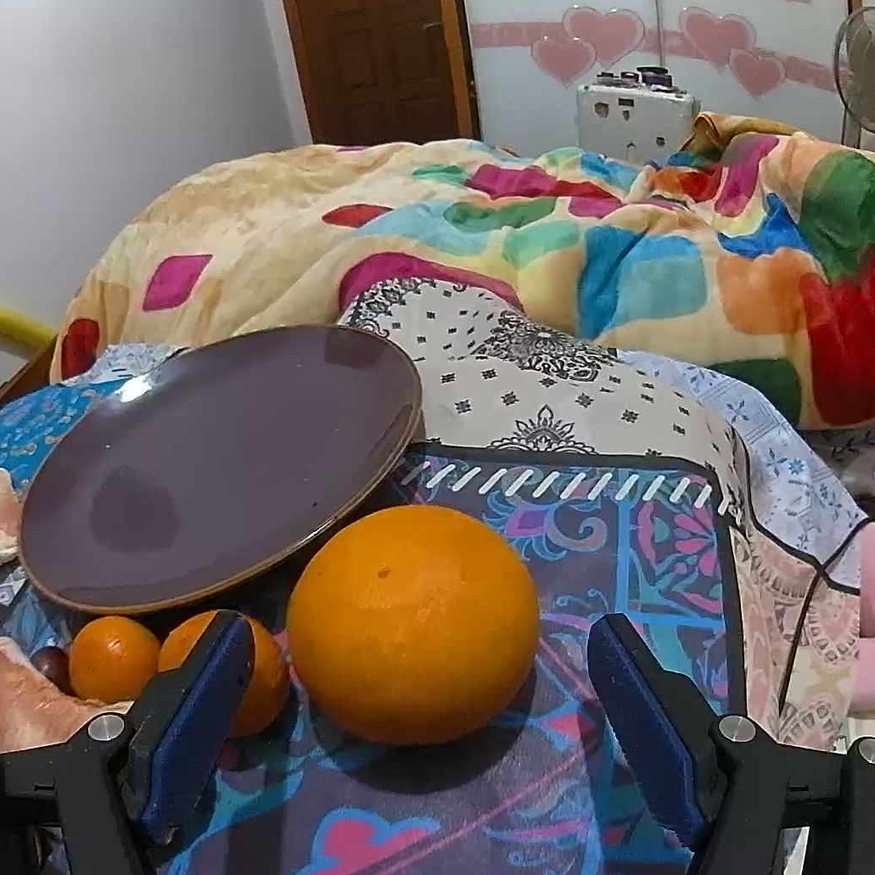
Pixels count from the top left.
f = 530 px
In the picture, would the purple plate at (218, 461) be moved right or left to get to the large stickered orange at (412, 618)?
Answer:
right
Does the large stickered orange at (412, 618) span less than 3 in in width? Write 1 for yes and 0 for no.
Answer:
1
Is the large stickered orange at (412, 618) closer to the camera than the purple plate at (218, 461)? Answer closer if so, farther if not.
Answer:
closer
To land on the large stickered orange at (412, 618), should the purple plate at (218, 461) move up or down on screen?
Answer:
down
